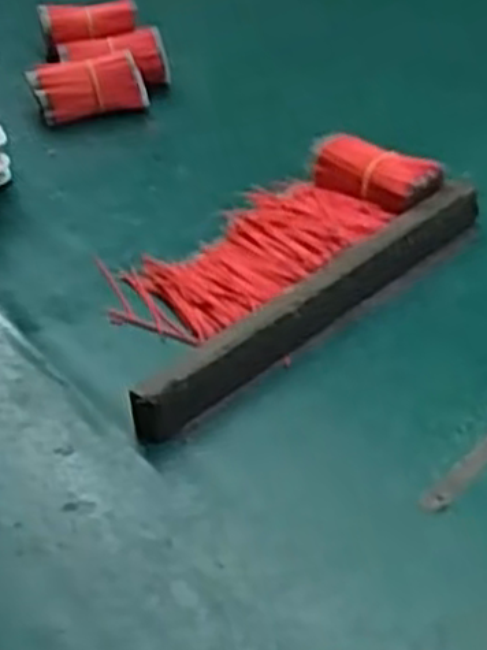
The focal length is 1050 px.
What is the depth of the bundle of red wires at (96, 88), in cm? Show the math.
Edges: (35, 98), (143, 79)
Real size ≈ 7.4 cm
Apparent size = √((143 − 35)² + (98 − 79)²) = 110 px
Depth = focal length × real size ÷ apparent size = 1050 × 7.4 ÷ 110 = 70.6 cm
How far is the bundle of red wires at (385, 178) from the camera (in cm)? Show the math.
Edges: (313, 150), (438, 189)
Real size ≈ 7.2 cm
Apparent size = √((438 − 313)² + (189 − 150)²) = 131 px
Depth = focal length × real size ÷ apparent size = 1050 × 7.2 ÷ 131 = 57.7 cm
